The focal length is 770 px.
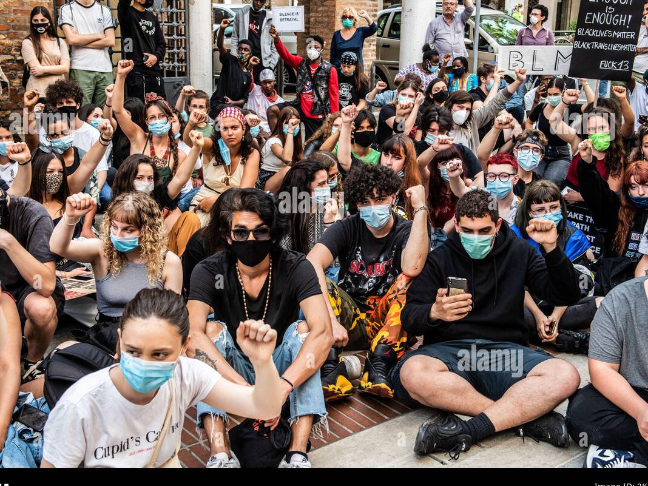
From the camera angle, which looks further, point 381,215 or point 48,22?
point 48,22

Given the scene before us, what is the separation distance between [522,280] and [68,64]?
22.8ft

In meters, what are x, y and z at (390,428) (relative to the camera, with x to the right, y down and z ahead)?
(0.36, 1.02, 4.26)

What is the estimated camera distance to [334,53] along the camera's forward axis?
37.1 feet

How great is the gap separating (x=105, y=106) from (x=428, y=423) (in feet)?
17.0

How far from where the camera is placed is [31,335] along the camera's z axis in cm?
459

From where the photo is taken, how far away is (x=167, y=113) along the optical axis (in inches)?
282

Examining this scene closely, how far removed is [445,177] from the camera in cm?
639

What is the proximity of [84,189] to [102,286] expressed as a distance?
253 cm

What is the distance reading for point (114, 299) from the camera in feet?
14.6

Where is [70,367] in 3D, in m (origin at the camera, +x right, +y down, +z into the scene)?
(-1.22, 0.60, 3.70)

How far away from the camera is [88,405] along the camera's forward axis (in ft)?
9.01

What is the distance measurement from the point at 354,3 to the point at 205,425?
13435 mm

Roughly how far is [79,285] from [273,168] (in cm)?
273

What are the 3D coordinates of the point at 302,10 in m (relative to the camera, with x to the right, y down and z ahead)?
(-0.33, -3.60, 11.89)

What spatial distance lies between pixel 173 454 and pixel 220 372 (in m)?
0.83

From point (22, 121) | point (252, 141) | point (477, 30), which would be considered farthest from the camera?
point (477, 30)

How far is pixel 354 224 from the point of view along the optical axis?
518cm

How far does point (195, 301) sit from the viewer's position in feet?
13.4

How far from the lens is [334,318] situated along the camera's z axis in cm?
474

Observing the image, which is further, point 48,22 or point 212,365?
point 48,22

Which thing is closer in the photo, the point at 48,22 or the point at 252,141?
the point at 252,141

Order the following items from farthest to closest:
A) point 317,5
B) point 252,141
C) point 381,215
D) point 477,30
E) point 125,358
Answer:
point 317,5 > point 477,30 > point 252,141 > point 381,215 > point 125,358
